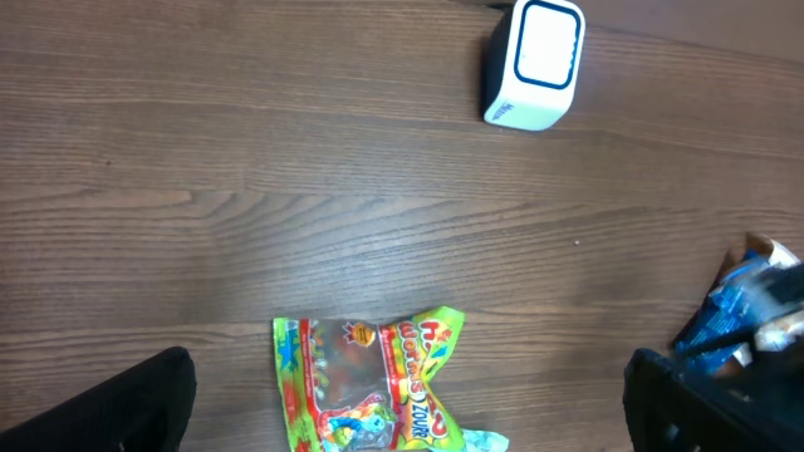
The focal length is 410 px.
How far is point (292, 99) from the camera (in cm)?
42.6
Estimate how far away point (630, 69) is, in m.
0.57
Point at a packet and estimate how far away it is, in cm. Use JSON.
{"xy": [358, 368], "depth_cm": 35.7}
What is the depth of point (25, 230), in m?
0.34
